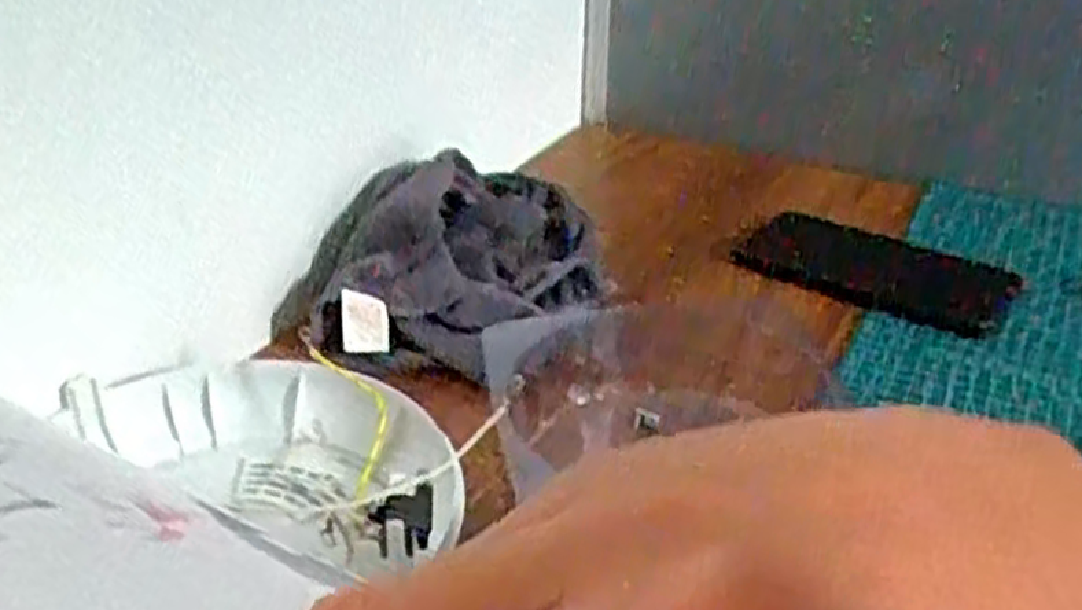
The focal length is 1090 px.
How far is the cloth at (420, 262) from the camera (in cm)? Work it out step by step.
Edges: (279, 304), (599, 304)
Physical span ≈ 19.6 cm
Span in the image = 599 − 279 = 320 px
Distance from the camera = focal length × physical span ÷ span in the image = 1090 × 19.6 ÷ 320 = 66.8 cm
